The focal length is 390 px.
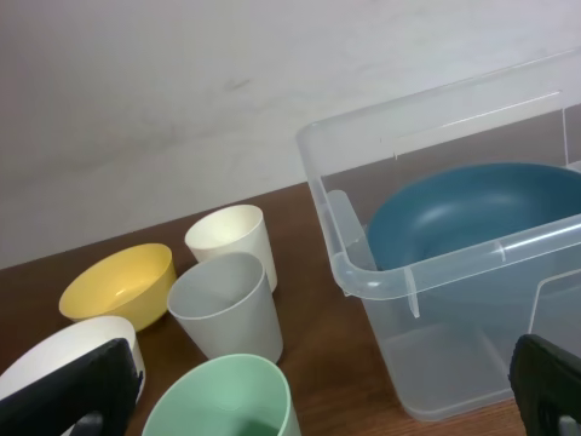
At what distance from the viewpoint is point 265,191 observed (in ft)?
2.094

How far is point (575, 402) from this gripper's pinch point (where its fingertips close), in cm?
5.2

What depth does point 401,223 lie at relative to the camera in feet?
1.254

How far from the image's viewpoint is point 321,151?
395 mm

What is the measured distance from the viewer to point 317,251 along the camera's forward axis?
0.452 metres

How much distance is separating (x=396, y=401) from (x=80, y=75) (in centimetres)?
56.1

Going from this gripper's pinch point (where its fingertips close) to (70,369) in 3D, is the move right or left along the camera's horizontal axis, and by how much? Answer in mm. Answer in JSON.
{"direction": "left", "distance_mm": 50}

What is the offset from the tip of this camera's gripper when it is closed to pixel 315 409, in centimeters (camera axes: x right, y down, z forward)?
(1.0, 10.4, 18.5)

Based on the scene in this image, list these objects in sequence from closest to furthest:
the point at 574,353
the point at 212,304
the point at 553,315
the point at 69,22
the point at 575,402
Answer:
the point at 575,402 → the point at 553,315 → the point at 574,353 → the point at 212,304 → the point at 69,22

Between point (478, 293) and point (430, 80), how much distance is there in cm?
46.8

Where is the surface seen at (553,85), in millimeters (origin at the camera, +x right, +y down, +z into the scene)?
(275, -139, 384)

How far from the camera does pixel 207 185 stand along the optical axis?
63.0cm

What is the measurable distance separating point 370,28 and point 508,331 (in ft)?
1.519

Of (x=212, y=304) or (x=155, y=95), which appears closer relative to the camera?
(x=212, y=304)

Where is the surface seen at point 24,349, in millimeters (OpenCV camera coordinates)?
(-295, 147, 465)

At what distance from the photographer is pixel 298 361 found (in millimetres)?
323

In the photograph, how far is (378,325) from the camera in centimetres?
19.7

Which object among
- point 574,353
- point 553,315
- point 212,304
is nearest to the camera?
point 553,315

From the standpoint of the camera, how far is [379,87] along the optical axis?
0.570 metres

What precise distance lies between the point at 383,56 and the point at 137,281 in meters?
0.443

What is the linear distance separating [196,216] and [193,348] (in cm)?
29.7

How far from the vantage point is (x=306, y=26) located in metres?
0.531

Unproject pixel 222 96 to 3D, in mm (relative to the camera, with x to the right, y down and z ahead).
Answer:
(-96, -173, 570)

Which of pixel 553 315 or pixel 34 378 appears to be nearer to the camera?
pixel 553 315

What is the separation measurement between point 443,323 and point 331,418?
12.5 cm

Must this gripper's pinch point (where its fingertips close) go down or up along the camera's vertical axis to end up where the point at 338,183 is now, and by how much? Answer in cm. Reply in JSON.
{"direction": "up", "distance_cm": 7.0}
